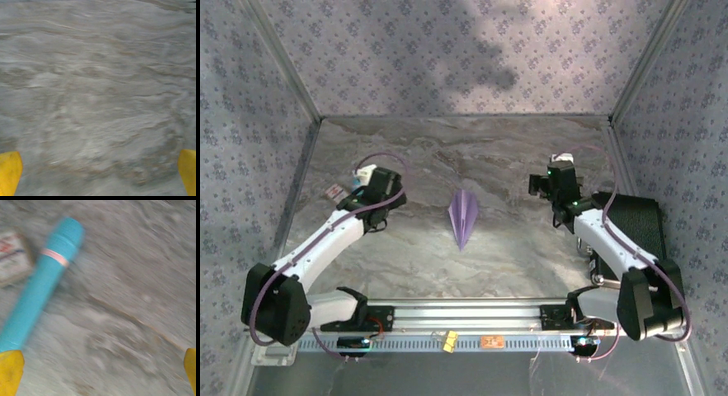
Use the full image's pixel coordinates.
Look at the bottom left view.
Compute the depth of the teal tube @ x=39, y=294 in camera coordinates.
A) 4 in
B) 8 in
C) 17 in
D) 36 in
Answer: B) 8 in
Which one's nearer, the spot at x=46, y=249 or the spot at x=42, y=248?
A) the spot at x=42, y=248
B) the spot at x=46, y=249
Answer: B) the spot at x=46, y=249
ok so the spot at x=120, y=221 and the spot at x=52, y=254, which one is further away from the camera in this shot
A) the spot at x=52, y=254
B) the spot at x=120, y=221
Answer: B) the spot at x=120, y=221
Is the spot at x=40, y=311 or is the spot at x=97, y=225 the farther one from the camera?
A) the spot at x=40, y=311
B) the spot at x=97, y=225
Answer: B) the spot at x=97, y=225
